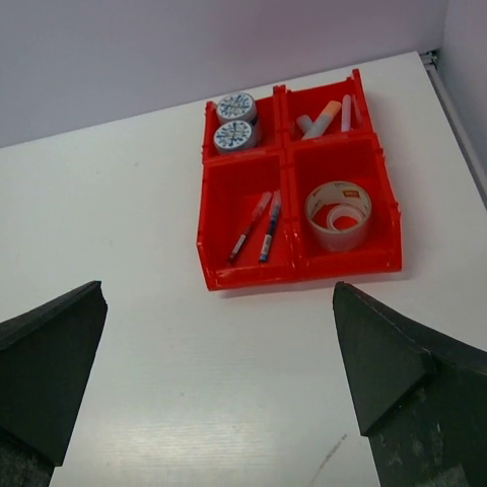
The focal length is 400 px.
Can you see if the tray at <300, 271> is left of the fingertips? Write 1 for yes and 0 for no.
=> 0
